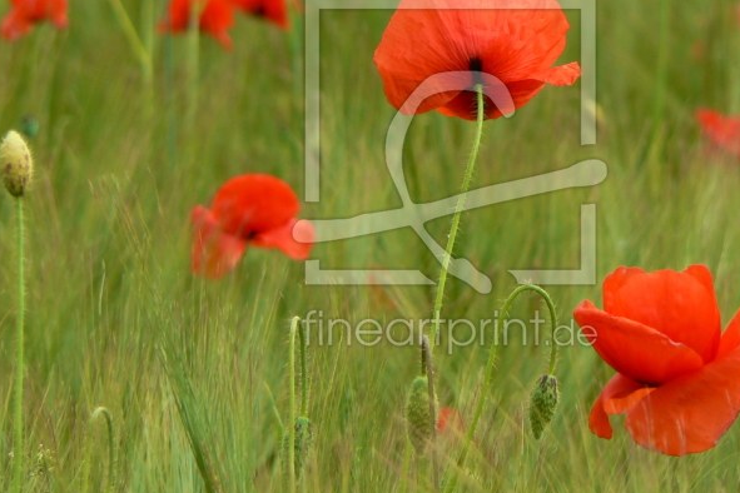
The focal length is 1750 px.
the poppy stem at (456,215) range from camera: 52.4 cm
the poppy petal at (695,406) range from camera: 53.1 cm
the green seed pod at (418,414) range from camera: 48.8 cm
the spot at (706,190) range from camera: 75.8 cm
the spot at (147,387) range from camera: 54.1 cm
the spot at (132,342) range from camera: 56.8 cm
